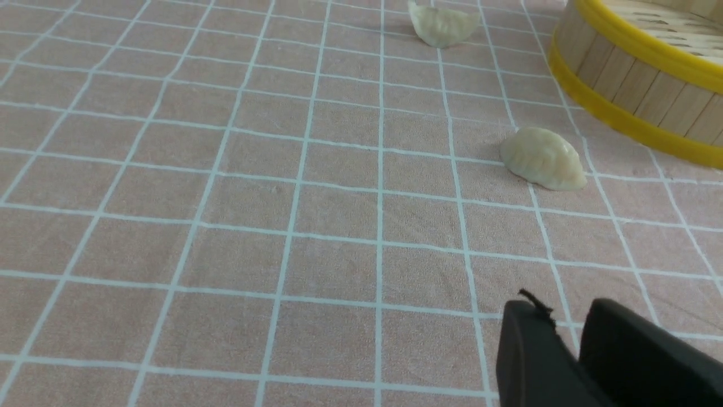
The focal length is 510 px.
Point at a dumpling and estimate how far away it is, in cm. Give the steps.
Pixel: (538, 156)
Edge pixels: (507, 139), (586, 179)
Apparent span = √((586 - 507)² + (179 - 139)²) = 89 px
Actual span ≈ 5.6 cm
Depth = focal length × actual span / apparent span = 510 × 5.6 / 89 = 32.1 cm
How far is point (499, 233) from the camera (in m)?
0.288
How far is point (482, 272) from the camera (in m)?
0.267
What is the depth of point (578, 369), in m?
0.090
